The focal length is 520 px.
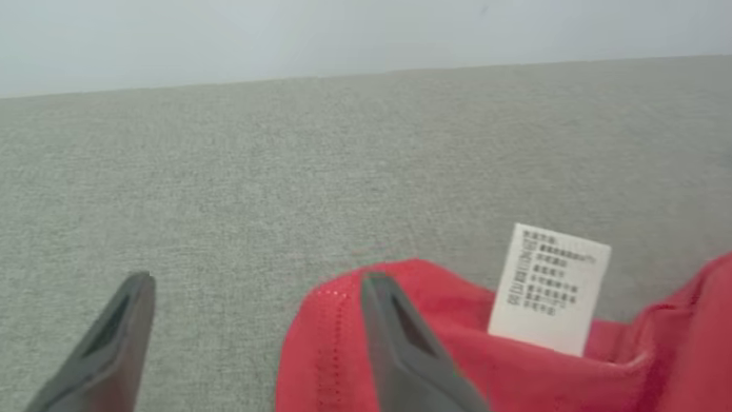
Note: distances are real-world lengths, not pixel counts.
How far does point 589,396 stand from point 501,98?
0.205 meters

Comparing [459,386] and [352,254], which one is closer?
[459,386]

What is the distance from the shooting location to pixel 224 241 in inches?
7.44

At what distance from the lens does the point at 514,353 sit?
14.0cm

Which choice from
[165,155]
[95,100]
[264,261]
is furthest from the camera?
[95,100]

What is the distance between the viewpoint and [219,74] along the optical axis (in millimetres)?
467

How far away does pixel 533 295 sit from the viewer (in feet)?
0.485

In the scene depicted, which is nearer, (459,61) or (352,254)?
(352,254)

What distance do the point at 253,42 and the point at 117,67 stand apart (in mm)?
123

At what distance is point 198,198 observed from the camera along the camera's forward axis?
0.210 meters

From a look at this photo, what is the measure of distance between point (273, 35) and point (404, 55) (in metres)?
0.125

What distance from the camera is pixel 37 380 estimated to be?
132mm

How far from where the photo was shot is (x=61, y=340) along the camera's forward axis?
0.145 meters

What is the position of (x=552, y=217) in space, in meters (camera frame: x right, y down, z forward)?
(0.071, 0.005, 0.219)

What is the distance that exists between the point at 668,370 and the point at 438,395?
0.102 meters

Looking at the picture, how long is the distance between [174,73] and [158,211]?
29.3 centimetres

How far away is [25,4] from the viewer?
15.23 inches

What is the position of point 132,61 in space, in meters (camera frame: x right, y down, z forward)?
(-0.205, -0.130, 0.437)

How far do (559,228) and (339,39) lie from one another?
0.329 metres

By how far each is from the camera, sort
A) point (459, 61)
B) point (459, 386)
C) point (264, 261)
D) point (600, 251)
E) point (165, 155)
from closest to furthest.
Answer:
1. point (459, 386)
2. point (600, 251)
3. point (264, 261)
4. point (165, 155)
5. point (459, 61)

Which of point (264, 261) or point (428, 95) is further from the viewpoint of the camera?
point (428, 95)

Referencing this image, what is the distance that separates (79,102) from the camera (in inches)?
11.80

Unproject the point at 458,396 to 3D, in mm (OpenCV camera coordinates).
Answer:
(14, 29, 78)
